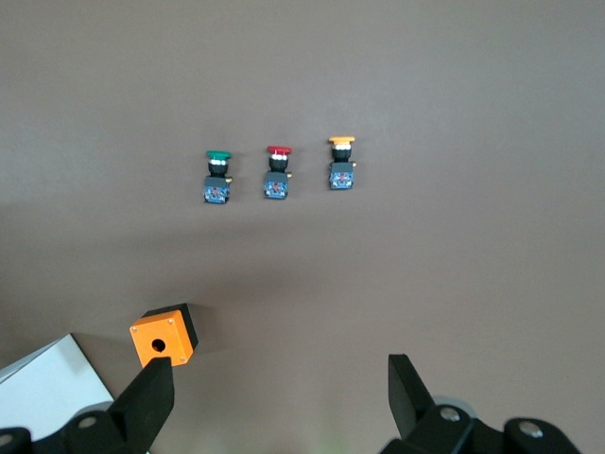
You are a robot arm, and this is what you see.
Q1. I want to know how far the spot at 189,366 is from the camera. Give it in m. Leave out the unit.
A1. 0.640

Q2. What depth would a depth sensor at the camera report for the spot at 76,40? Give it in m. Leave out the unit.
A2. 0.544

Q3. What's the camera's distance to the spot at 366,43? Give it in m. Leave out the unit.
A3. 0.542

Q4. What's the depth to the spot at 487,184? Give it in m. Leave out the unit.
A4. 0.579

